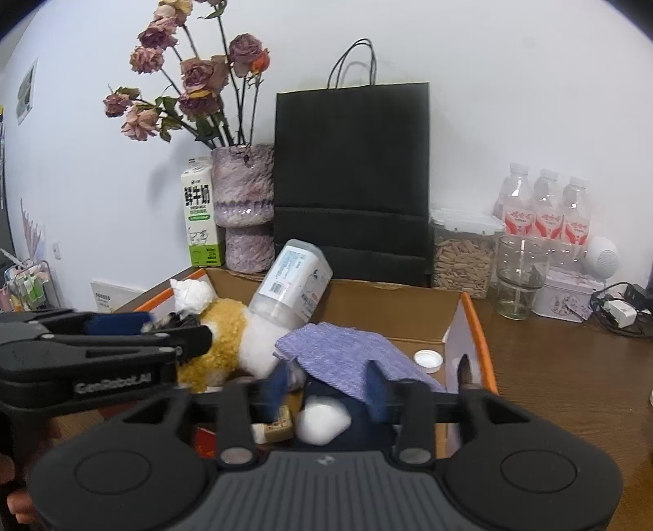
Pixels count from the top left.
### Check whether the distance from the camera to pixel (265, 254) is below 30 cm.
No.

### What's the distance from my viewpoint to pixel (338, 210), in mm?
463 mm.

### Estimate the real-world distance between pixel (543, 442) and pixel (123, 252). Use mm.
1107 mm.

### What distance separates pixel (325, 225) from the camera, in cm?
47.8 cm.

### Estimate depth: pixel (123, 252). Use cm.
85.2 cm.

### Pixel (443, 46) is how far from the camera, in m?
0.376 m.

